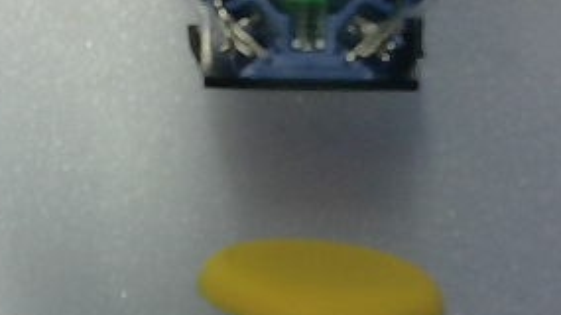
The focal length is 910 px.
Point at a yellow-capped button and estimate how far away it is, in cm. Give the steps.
Pixel: (294, 286)
Endpoints: (201, 277), (442, 302)
Apparent size = sqrt((442 - 201)^2 + (302 - 277)^2) = 242 px
True size: about 3.8 cm
Distance = focal length * true size / apparent size = 910 * 3.8 / 242 = 14.3 cm
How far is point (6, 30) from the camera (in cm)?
16.5
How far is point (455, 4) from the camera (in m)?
0.163
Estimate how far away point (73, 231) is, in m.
0.168
